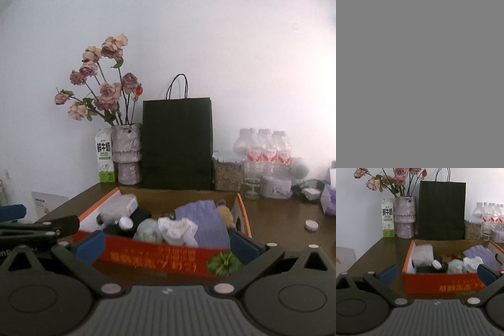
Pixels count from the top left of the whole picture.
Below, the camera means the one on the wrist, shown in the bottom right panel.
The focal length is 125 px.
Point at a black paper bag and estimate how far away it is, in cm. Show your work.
Location: (441, 211)
Edges: (418, 202), (465, 203)
Span in the image = √((465 - 418)² + (203 - 202)²) = 47 px
True span ≈ 25.3 cm
Depth = focal length · true span / span in the image = 125 · 25.3 / 47 = 67.3 cm
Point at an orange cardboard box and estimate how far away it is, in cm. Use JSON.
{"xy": [438, 282], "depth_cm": 29.0}
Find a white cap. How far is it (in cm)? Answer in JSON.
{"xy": [437, 264], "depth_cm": 36.2}
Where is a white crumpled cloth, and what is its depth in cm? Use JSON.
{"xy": [472, 262], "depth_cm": 36.2}
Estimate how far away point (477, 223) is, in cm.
69.1
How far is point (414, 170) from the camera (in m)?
0.546
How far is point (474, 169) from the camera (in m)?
0.701
